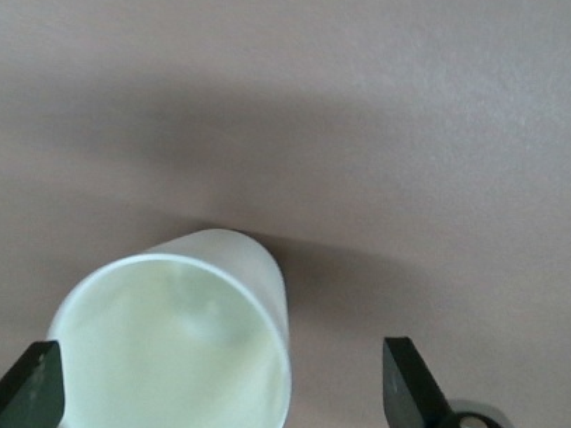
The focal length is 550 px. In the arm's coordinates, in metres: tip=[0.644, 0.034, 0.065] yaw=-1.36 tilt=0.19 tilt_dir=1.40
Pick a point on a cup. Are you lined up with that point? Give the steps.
Cup: pixel (173, 336)
Where the gripper would land: (261, 279)
Error right in the picture ≈ -0.035 m
Error up in the picture ≈ -0.022 m
Picture right, in the arm's axes = (cos(yaw), sin(yaw)) = (cos(-1.36), sin(-1.36)) = (0.209, -0.978)
Picture up, in the arm's axes = (-sin(yaw), cos(yaw)) = (0.978, 0.209)
Move = error right × picture right + error up × picture up = -0.035 × (0.209, -0.978) + (-0.022) × (0.978, 0.209) = (-0.029, 0.030) m
Goal = tip + move = (0.644, 0.034) + (-0.029, 0.030) = (0.615, 0.064) m
Distance to move = √((-0.029)² + 0.030²) = 0.042 m
Lined up (within 0.02 m)? 0.042 ≥ 0.02, so no
